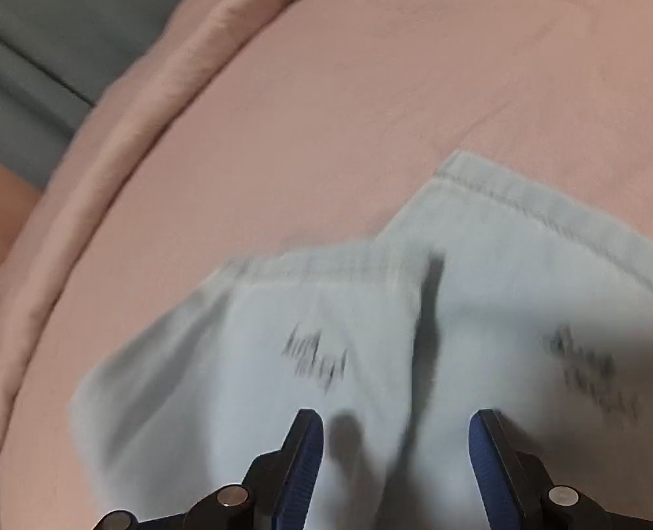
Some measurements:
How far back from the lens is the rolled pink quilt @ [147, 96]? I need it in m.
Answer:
0.531
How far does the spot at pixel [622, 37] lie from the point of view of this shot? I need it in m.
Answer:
0.147
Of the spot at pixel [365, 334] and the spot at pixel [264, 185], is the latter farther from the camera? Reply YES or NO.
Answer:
YES.
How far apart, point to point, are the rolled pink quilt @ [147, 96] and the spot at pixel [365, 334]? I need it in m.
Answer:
0.557
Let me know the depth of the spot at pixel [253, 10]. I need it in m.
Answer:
0.504
